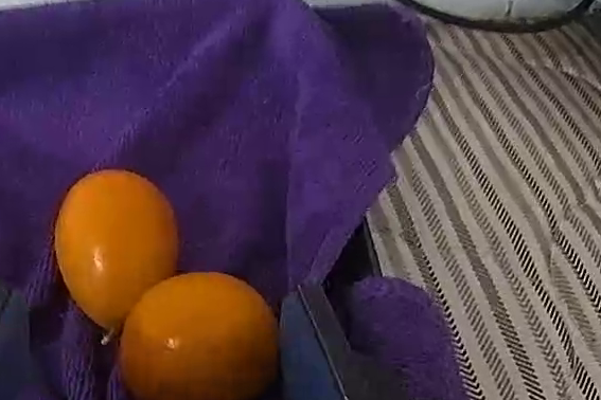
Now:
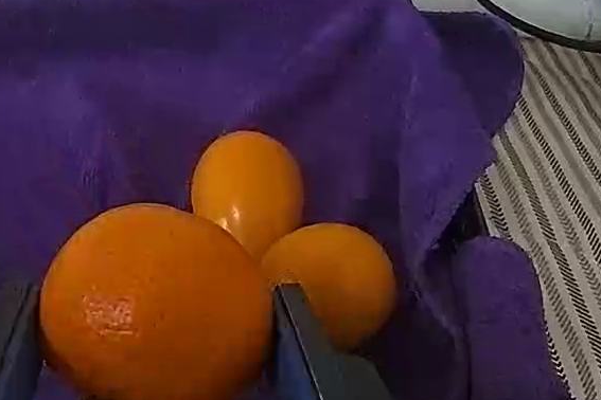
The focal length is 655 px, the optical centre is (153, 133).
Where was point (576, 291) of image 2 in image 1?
[501, 311]
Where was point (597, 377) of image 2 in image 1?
out of view
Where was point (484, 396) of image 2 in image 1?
out of view
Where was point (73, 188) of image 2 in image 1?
out of view
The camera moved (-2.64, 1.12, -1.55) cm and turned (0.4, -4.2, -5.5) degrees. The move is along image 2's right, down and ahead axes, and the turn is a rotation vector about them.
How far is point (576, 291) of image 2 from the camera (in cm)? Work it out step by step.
Same point in image 1: (501, 311)
Lens distortion: too large to triangulate
Depth: about 16.2 cm
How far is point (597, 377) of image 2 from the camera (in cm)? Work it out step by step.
Same point in image 1: out of view, so can't triangulate
Depth: about 13.9 cm
